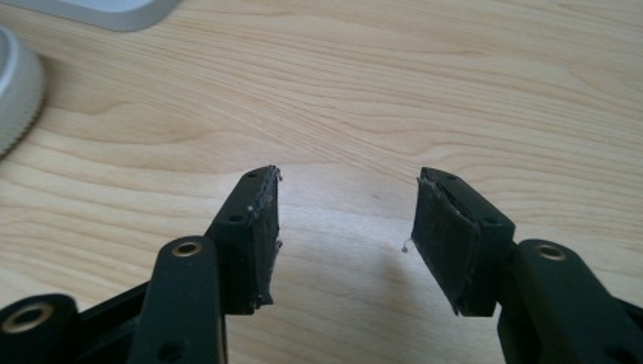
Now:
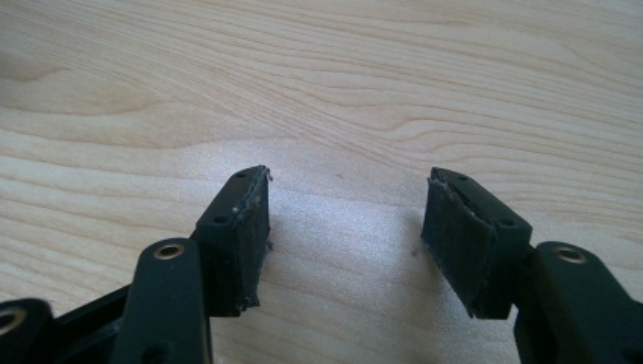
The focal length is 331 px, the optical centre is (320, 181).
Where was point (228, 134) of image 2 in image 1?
[274, 159]
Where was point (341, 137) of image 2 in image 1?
[375, 161]
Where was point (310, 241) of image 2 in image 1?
[353, 255]
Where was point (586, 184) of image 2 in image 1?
[594, 201]
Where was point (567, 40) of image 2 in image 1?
[573, 67]
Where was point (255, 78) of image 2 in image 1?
[294, 108]
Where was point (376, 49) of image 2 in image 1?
[401, 79]
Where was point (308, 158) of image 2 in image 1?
[347, 181]
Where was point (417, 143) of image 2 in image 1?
[442, 165]
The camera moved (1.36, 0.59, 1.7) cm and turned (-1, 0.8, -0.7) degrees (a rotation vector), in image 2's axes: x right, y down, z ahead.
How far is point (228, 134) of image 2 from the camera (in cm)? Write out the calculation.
Same point in image 1: (274, 159)
Lens distortion: small
Without the rotation = (274, 159) rotated by (1, -0.8, 0.7) degrees = (270, 153)
Parallax in x = 270 − 228 = 42 px
Pixels from centre = 270 − 320 = -50 px
Depth = (focal length × move right − pixels from centre × move ahead) ÷ parallax = (331 × 1.36 − (-50) × 1.7) ÷ 42 = (450.16 − (-85)) ÷ 42 = 535.16 ÷ 42 = 12.7 cm
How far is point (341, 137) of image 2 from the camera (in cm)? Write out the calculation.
Same point in image 1: (375, 161)
Lens distortion: small
Without the rotation = (375, 161) rotated by (1, -0.8, 0.7) degrees = (371, 156)
Parallax in x = 371 − 341 = 30 px
Pixels from centre = 371 − 320 = 51 px
Depth = (focal length × move right − pixels from centre × move ahead) ÷ parallax = (331 × 1.36 − 51 × 1.7) ÷ 30 = (450.16 − 86.7) ÷ 30 = 363.46 ÷ 30 = 12.1 cm
